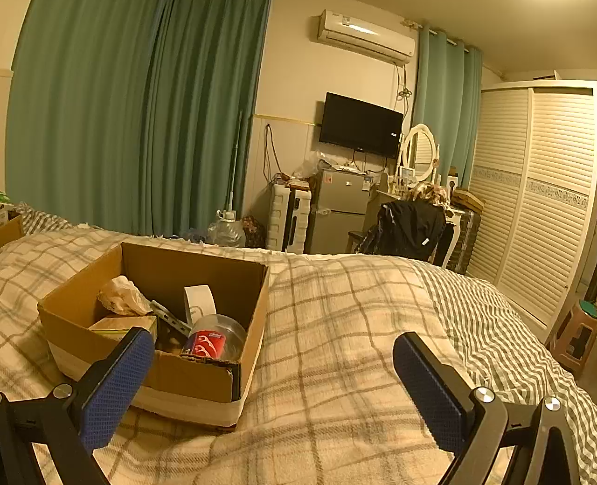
| distance camera to the open cardboard box at column 186, row 377 (meters) | 0.19 |
| sensor-to-spot at column 428, row 100 distance (meters) | 2.28 |
| the spot at column 290, row 172 depth value (meters) | 2.32 |
| red label position in the image | column 212, row 340 |
